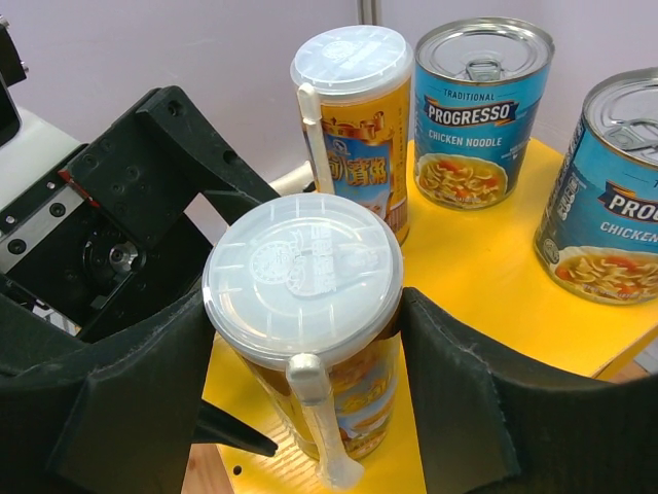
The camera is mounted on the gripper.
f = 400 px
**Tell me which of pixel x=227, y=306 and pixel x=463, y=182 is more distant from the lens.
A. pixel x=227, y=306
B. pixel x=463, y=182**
B

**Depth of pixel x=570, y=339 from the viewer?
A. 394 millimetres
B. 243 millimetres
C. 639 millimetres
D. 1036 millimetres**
B

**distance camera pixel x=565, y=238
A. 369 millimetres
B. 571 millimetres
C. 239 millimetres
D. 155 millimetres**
C

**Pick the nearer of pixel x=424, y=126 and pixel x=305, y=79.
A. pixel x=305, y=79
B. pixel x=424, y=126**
A

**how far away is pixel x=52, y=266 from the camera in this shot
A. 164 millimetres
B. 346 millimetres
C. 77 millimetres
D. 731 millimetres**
A

